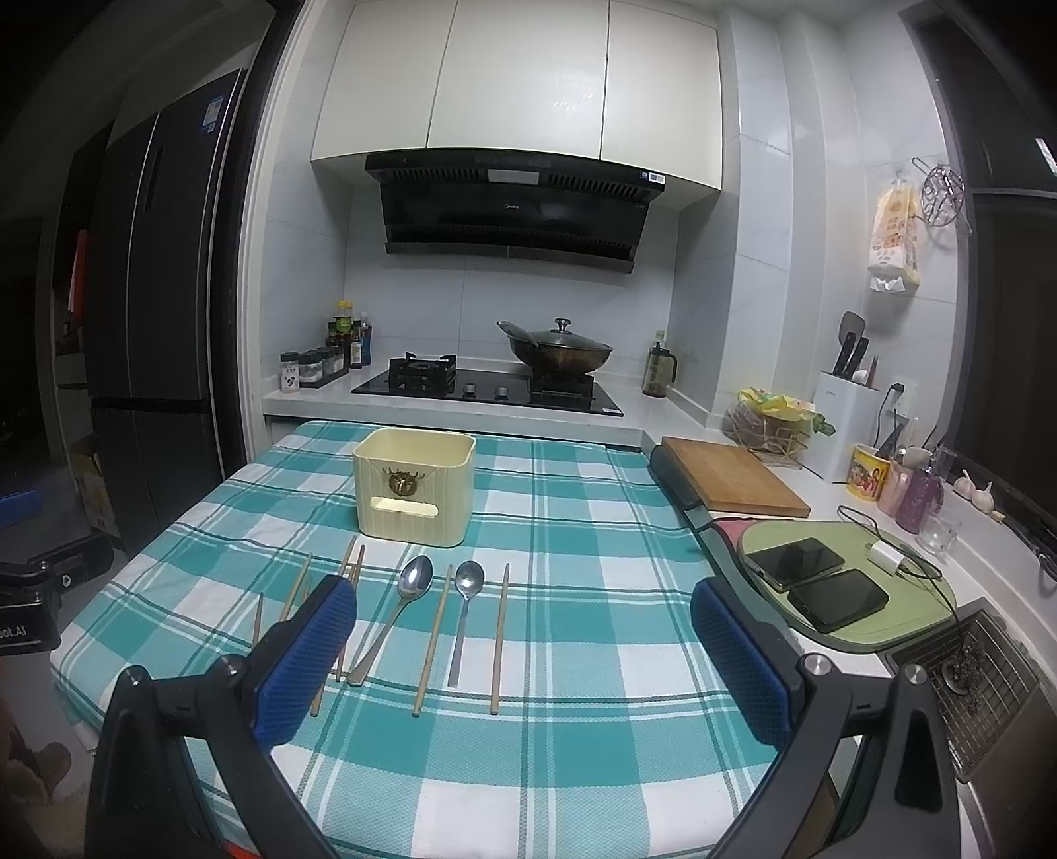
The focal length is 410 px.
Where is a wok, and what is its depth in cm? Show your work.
Location: (555, 350)
Edges: (509, 340), (611, 351)
Size in the image = sqrt((611 - 509)**2 + (351 - 340)**2) = 103 px
Physical size ~ 29.8 cm
Distance = focal length * physical size / size in the image = 410 * 29.8 / 103 = 118.6 cm
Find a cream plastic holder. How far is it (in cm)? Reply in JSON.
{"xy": [413, 475], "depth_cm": 50.8}
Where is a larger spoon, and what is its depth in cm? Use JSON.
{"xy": [413, 583], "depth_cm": 45.2}
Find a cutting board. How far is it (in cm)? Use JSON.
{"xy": [732, 481], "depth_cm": 66.0}
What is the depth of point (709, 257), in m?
1.052
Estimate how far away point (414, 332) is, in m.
1.456
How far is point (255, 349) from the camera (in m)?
0.880
